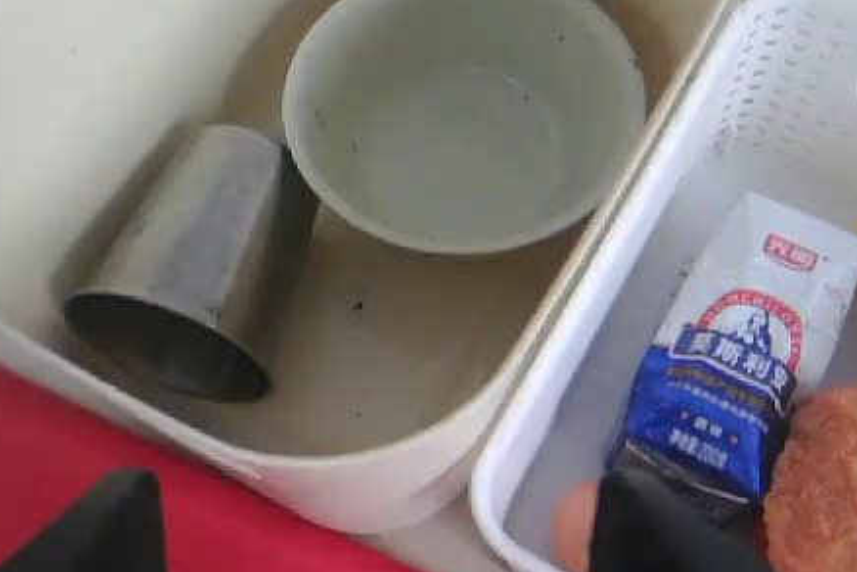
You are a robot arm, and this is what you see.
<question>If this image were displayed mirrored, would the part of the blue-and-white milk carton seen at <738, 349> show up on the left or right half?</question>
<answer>Left.</answer>
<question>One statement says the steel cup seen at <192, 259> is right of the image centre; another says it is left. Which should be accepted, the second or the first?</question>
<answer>The second.</answer>
